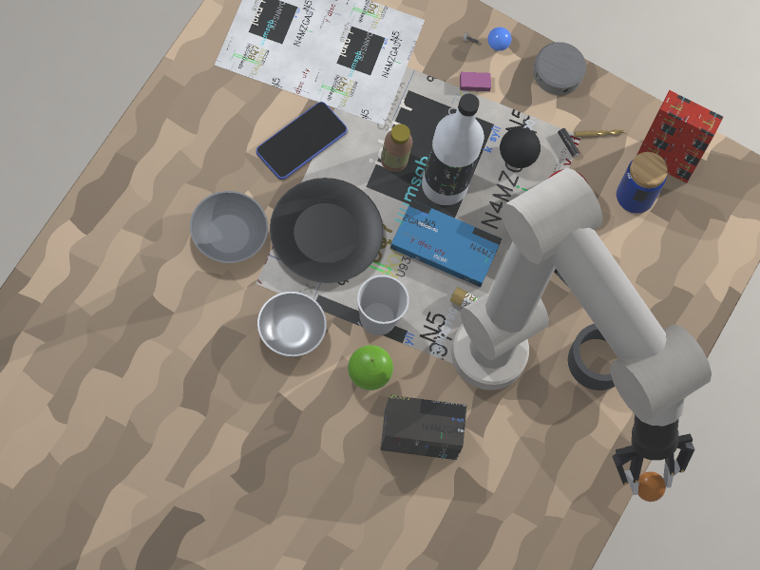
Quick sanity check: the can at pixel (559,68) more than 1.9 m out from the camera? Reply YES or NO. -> YES
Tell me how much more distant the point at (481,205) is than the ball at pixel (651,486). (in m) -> Around 0.45 m, I think.
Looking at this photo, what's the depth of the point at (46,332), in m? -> 3.21 m or so.
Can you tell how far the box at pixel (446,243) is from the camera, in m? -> Close to 3.30 m.
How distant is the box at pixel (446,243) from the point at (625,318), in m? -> They're about 0.64 m apart.
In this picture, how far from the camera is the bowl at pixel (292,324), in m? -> I'd say 3.25 m.
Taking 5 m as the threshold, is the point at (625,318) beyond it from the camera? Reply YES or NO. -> NO
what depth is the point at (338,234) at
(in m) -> 3.31 m, roughly.
